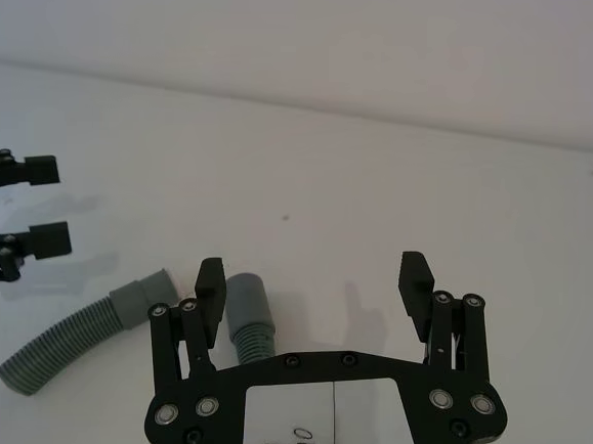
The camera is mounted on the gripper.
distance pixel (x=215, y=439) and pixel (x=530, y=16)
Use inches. ~14.9 inches
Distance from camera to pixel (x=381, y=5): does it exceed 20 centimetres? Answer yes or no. yes
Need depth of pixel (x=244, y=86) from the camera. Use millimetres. About 447 millimetres.
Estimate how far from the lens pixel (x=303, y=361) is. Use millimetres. That's 115 millimetres.
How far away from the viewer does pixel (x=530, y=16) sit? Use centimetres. The depth is 32.5 centimetres.
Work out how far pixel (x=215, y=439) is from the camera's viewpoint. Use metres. 0.096 metres from the camera.
